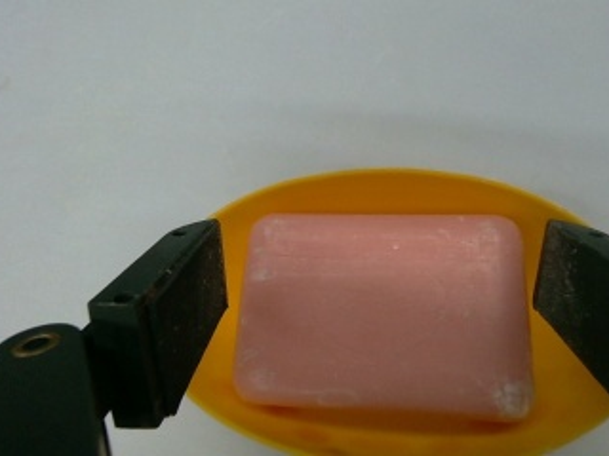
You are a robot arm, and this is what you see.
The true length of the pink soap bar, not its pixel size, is 72 millimetres.
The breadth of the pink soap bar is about 48 millimetres.
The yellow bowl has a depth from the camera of 101 millimetres.
